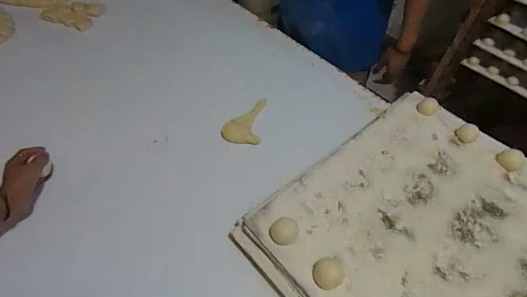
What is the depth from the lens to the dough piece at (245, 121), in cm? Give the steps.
Opposite edges: (258, 100), (258, 144)
True size parallel to the image plane ≈ 10.8 cm
Size in pixels = 144 - 100 = 44 px
Focal length ≈ 330 px
Distance = focal length × true size / size in pixels = 330 × 10.8 / 44 = 81.0 cm
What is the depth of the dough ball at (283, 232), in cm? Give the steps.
Opposite edges: (268, 231), (298, 231)
True size parallel to the image plane ≈ 5.2 cm
Size in pixels = 298 - 268 = 30 px
Distance = focal length × true size / size in pixels = 330 × 5.2 / 30 = 57.2 cm
